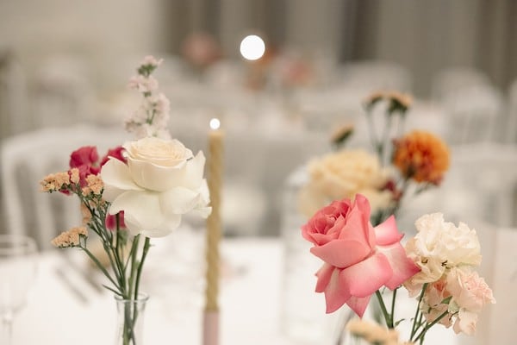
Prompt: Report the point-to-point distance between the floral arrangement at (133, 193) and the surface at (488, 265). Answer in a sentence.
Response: The direct distance between the floral arrangement at (133, 193) and the surface at (488, 265) works out to 37.5 cm.

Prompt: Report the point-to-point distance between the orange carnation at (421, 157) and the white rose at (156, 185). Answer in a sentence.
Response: The direct distance between the orange carnation at (421, 157) and the white rose at (156, 185) works out to 36.9 cm.

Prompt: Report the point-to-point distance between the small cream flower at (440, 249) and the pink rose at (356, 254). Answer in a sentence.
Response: The direct distance between the small cream flower at (440, 249) and the pink rose at (356, 254) works out to 6.9 cm.

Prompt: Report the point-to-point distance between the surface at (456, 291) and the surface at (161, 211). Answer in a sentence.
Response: The direct distance between the surface at (456, 291) and the surface at (161, 211) works out to 25.1 cm.

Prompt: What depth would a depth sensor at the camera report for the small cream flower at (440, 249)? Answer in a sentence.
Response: Measured from the camera, the small cream flower at (440, 249) is 102.2 cm away.

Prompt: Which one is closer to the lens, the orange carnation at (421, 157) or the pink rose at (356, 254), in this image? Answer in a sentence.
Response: In this photo, of the orange carnation at (421, 157) and the pink rose at (356, 254), the one closer to the camera is the pink rose.

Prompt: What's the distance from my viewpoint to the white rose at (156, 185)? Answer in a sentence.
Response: Looking through the camera, the white rose at (156, 185) is about 104.3 cm away.

